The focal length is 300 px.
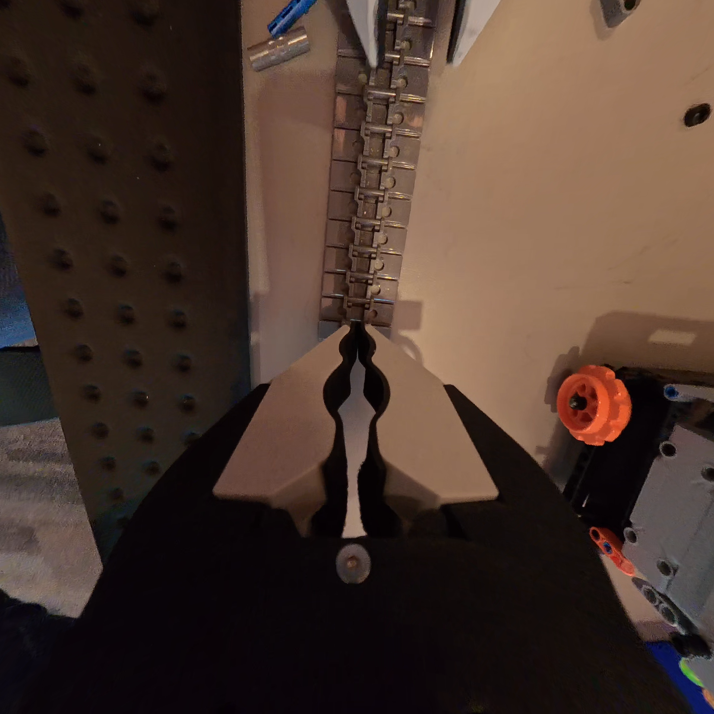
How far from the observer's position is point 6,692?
0.474ft

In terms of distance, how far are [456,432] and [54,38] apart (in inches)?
7.37

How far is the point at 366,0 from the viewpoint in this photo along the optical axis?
91 mm

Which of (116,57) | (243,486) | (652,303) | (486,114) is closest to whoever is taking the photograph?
(243,486)

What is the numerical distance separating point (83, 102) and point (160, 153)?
30 mm

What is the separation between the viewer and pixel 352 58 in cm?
12.3

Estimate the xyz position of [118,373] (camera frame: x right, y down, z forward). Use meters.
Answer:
(-0.117, 0.008, 0.148)

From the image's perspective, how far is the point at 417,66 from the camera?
0.407 ft

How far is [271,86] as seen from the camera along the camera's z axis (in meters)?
0.126

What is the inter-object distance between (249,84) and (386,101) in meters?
0.058

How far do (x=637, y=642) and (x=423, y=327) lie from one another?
132 mm

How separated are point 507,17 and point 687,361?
0.194m

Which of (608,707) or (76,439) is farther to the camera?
(76,439)

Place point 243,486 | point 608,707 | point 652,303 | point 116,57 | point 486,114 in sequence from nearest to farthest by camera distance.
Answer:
point 608,707 < point 243,486 < point 116,57 < point 486,114 < point 652,303

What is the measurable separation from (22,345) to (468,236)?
458 millimetres

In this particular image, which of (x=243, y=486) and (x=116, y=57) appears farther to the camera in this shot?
(x=116, y=57)

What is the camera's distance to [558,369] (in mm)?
171

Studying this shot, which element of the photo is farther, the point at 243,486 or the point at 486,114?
the point at 486,114

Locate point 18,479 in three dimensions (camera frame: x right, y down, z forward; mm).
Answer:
(-1294, 467, 1149)

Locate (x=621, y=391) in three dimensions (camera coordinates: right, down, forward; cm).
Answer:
(12.2, 1.6, 13.8)

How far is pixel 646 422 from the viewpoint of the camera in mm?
147

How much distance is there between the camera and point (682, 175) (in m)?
0.139

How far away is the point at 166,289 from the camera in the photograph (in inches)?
5.29
